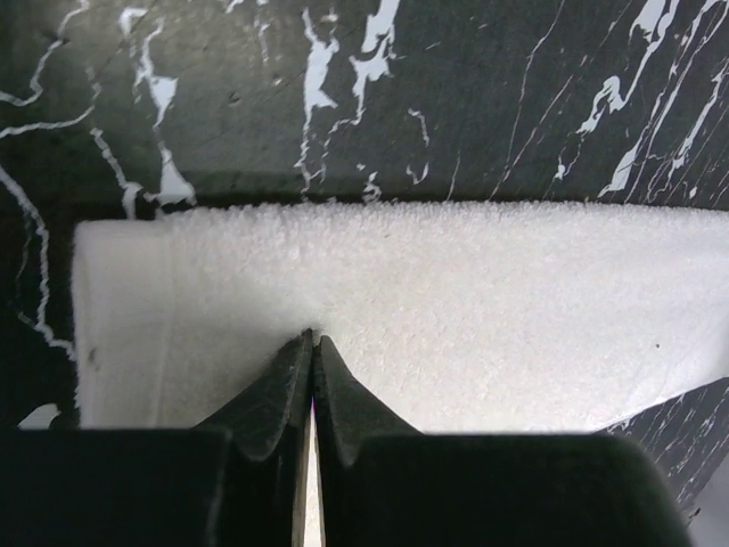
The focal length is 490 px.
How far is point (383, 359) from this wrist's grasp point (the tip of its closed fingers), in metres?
0.033

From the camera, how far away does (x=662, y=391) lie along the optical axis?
1.235ft

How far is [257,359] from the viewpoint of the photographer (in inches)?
5.43

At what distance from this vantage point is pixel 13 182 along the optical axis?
0.086m

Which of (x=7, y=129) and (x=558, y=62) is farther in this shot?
(x=558, y=62)

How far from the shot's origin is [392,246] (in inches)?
5.87

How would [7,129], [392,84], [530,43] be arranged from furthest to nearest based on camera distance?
[530,43]
[392,84]
[7,129]

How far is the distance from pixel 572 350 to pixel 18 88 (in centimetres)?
24.8

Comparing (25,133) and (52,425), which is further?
(52,425)

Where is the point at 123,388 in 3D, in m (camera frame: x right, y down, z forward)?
(-0.061, 0.029, 0.118)

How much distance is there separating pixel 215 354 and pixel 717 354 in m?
0.432

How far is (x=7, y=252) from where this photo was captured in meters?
0.090

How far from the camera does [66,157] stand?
0.294 feet

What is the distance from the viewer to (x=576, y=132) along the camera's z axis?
18.6 centimetres

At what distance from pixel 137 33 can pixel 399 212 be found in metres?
0.083

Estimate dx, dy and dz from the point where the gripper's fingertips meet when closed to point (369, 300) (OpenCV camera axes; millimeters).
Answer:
(18, -12, 5)

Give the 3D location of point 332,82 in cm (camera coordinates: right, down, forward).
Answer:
(-0.8, -4.5, 11.7)

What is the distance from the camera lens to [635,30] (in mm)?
179

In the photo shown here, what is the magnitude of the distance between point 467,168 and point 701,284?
0.235 m

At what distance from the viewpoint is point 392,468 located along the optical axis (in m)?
0.033

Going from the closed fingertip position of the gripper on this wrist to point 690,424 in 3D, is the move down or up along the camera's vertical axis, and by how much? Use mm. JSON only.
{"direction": "down", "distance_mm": 136}

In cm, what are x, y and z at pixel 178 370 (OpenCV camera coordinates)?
(-4.9, 2.6, 12.5)

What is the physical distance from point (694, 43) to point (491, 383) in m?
0.158

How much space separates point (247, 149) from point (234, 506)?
0.086 meters

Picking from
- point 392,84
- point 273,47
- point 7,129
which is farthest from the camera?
point 392,84

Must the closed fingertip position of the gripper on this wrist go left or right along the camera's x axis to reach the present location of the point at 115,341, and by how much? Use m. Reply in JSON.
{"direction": "left", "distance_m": 0.042}

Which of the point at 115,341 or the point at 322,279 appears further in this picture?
the point at 322,279
